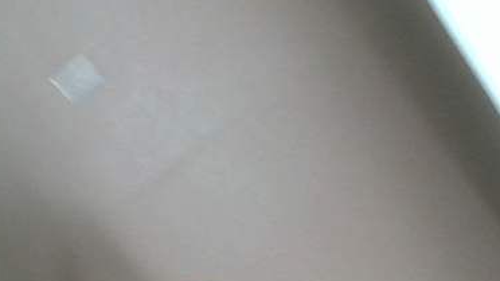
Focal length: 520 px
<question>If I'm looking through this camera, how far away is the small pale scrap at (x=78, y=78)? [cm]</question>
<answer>38.3 cm.</answer>
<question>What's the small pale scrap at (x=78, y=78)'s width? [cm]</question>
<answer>3.0 cm.</answer>
